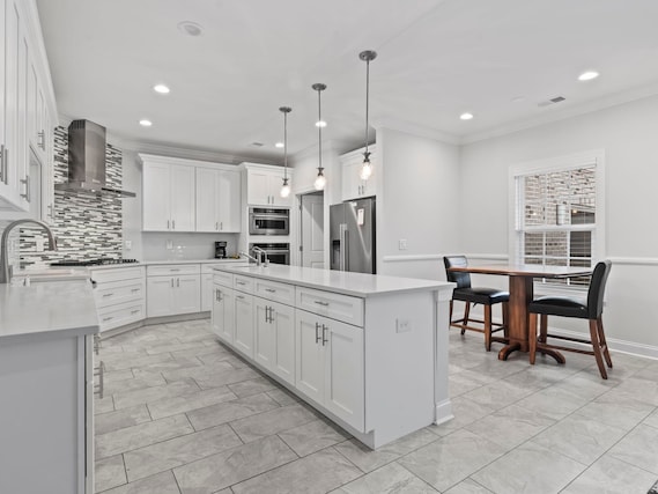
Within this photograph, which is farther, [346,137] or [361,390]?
[346,137]

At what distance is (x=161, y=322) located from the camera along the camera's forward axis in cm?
521

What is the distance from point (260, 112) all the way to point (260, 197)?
6.30 ft

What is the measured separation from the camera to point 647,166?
3.58 metres

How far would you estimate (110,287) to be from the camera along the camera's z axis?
4361 mm

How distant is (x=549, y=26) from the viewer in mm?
2564

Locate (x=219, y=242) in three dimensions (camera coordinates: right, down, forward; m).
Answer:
(-1.83, -0.08, 6.10)

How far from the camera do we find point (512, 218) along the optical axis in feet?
15.4

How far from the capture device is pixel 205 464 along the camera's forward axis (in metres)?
1.88

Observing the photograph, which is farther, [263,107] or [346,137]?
[346,137]

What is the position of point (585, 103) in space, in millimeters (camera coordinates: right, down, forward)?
(2739, -1531, 3967)

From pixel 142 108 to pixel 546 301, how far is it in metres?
4.52

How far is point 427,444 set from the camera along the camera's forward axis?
2.06 meters

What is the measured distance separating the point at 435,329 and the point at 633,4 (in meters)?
2.41

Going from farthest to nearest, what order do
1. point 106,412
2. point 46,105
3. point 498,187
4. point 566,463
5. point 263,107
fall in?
point 498,187
point 263,107
point 46,105
point 106,412
point 566,463

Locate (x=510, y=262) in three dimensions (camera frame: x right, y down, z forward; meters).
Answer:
(2.29, 0.19, 4.68)

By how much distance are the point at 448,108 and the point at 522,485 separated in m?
3.61

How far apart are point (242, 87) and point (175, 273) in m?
2.90

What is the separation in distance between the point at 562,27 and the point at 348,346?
2625 mm

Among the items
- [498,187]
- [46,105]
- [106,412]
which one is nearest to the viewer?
[106,412]

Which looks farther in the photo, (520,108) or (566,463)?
(520,108)

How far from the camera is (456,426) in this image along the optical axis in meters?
2.26

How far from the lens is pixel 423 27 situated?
2.56 meters
